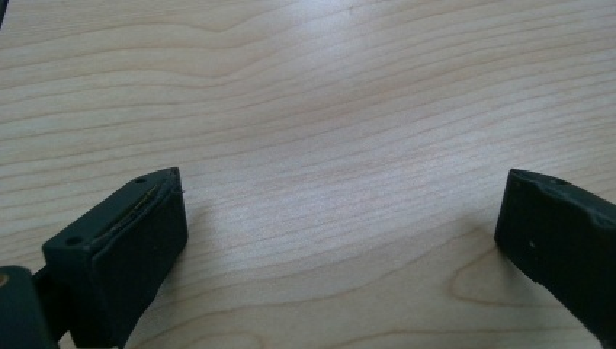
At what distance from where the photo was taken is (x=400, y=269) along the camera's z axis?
9.1 centimetres

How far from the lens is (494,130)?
0.362 feet

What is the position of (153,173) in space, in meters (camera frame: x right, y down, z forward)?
(-0.039, 0.000, 0.079)

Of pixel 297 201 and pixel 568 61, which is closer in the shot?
pixel 297 201

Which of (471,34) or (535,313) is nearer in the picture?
(535,313)

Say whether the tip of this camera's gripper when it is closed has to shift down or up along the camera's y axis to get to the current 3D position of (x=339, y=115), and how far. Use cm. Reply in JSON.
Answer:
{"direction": "up", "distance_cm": 2.3}

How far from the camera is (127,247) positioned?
0.062 meters

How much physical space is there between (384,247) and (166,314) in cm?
6.5

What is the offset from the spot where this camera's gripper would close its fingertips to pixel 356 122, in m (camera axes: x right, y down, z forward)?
(0.007, -0.020, 0.001)

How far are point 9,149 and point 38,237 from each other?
38mm

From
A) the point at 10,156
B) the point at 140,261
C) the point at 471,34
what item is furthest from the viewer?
the point at 471,34

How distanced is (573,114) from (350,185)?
0.086 metres

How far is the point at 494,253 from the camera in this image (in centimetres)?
9.3

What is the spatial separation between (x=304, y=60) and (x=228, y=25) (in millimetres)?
38

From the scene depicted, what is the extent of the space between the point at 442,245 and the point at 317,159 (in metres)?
0.047

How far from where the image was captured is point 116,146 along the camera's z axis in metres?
0.109

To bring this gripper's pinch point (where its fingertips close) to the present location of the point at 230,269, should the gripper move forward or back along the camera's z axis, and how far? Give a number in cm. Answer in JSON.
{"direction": "back", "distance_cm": 1.9}

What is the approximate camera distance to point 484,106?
0.114 m

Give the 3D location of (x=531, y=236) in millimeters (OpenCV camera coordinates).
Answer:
(50, 14, 71)

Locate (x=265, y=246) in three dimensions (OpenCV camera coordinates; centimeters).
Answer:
(-1.3, 2.2, 9.5)

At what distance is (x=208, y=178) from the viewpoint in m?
0.104

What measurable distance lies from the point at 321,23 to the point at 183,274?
0.359 feet

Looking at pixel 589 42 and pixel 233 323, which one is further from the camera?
pixel 589 42

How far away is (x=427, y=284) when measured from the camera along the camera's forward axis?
9.0cm

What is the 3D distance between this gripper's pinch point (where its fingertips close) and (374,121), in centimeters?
2.5

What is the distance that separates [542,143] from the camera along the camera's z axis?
10.8cm

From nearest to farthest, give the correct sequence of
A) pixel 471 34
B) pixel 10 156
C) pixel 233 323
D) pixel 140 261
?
pixel 140 261
pixel 233 323
pixel 10 156
pixel 471 34
